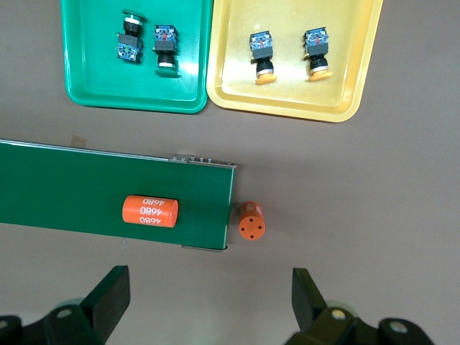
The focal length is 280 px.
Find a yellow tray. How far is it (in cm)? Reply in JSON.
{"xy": [287, 97], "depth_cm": 50.3}
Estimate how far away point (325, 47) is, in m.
0.453
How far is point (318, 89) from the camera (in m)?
0.497
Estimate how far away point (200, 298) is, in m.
0.607
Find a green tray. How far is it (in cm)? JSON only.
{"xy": [94, 83], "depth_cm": 51.0}
